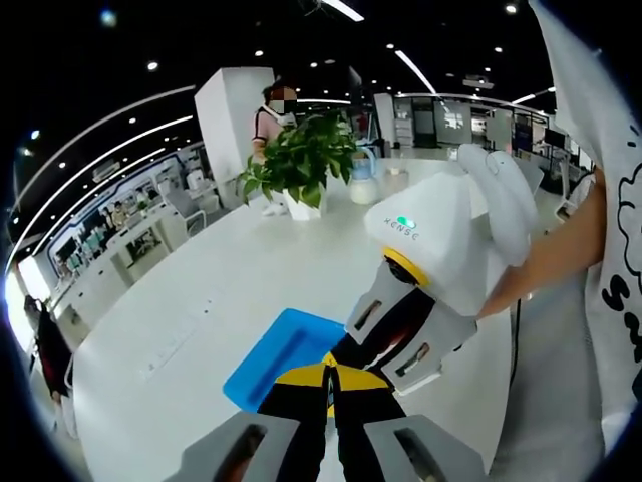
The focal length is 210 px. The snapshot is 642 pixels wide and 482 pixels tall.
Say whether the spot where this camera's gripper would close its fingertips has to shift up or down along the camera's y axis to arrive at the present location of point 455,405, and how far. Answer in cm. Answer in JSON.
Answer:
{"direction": "down", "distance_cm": 13.5}

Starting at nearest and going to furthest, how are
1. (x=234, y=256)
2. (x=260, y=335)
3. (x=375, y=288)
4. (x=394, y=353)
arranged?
(x=394, y=353) → (x=375, y=288) → (x=260, y=335) → (x=234, y=256)

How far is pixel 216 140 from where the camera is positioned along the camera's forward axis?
2.453 m

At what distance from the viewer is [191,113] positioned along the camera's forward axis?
110.89 inches

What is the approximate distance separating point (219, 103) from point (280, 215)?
2.713 m

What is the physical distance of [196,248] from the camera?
73.8cm

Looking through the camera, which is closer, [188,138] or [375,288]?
[375,288]

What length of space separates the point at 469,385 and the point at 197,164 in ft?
16.629

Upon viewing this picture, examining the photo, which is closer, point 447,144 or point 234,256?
point 234,256

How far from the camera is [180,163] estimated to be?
3.372 metres

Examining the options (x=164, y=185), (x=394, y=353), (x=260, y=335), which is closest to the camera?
(x=394, y=353)

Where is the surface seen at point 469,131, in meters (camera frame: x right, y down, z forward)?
(3.463, -3.228, 3.730)

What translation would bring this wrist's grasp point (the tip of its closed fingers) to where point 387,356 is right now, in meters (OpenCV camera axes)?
(0.036, 0.009, 0.018)

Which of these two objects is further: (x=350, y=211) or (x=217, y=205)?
(x=217, y=205)

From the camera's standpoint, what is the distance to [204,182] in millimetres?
2510

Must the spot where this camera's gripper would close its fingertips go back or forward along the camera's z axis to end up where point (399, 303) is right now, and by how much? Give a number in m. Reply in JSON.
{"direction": "forward", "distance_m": 0.024}

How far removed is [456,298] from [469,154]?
6.8 centimetres

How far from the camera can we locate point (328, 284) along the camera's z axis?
44.6 centimetres

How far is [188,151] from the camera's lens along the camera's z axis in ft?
11.168

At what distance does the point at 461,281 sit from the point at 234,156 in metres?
3.154

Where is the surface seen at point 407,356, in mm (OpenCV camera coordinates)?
(50, 64, 123)

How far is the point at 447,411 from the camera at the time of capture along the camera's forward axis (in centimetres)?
19.4

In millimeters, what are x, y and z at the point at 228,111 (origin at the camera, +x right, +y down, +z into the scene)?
(-1393, -1990, 2081)

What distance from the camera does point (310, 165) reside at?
0.556m

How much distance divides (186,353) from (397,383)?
425mm

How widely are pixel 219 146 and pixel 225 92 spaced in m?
0.841

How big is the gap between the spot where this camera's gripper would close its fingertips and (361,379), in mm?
27
